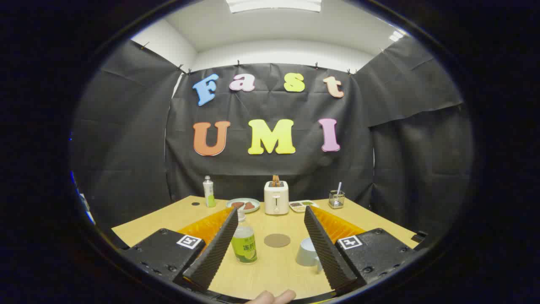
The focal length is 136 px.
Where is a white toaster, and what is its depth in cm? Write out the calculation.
Position in the image: (276, 197)
Endpoints: (264, 197), (288, 197)
Size in the image = 288 - 264 = 24 px
Physical size ≈ 12.1 cm
Depth = focal length · physical size / size in the image = 136 · 12.1 / 24 = 68.6 cm
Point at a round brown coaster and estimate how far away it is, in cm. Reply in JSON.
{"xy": [277, 240], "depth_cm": 39.6}
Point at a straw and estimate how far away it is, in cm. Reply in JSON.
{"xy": [339, 188], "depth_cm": 74.1}
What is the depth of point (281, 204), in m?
0.645
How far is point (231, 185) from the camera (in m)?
0.958
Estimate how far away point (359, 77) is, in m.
0.986
